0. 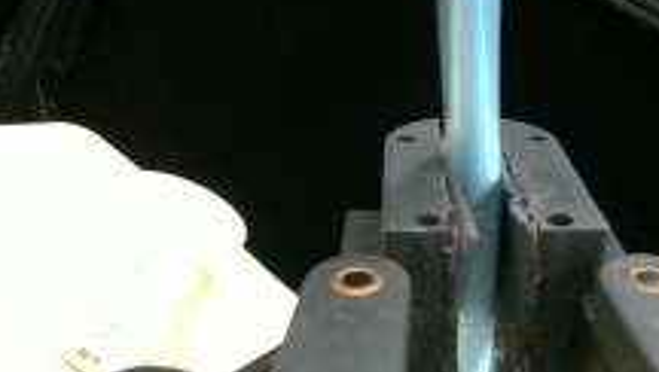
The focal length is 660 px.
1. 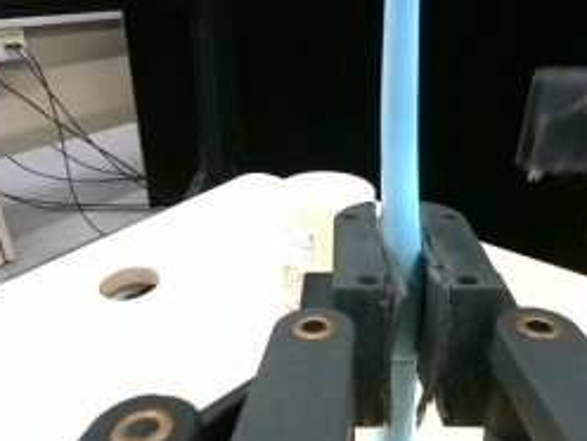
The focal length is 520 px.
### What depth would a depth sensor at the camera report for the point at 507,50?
0.89 metres.

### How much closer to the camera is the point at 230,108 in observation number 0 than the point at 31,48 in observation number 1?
0.27 metres.

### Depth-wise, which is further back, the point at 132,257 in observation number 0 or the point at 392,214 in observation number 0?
The point at 132,257 in observation number 0.

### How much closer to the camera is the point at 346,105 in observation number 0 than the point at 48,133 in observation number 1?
0.52 metres.

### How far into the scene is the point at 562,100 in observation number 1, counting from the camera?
0.11 metres.

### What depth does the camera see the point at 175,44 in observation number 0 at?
1.26 metres.

